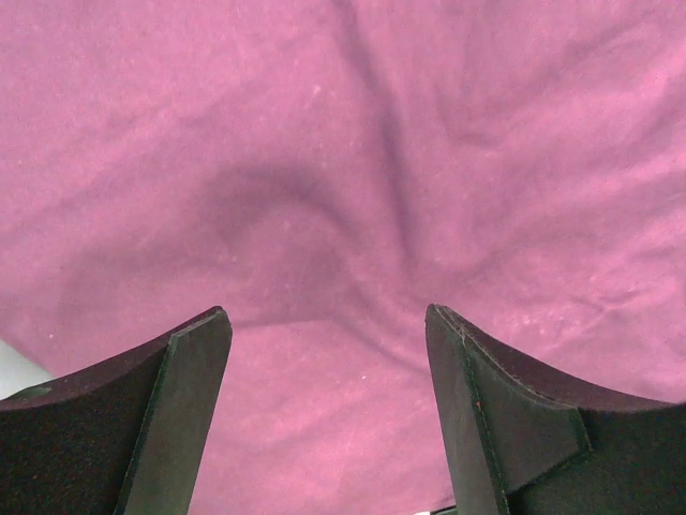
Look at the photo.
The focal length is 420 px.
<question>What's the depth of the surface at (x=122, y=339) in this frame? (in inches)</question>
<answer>9.2 in</answer>
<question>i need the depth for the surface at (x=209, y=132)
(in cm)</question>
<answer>17.9 cm</answer>
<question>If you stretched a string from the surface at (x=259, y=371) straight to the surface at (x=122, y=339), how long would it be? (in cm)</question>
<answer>7.8 cm</answer>
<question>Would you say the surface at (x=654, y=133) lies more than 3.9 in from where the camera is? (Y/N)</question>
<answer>Y</answer>
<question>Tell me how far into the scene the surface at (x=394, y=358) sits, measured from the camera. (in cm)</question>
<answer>22.7 cm</answer>
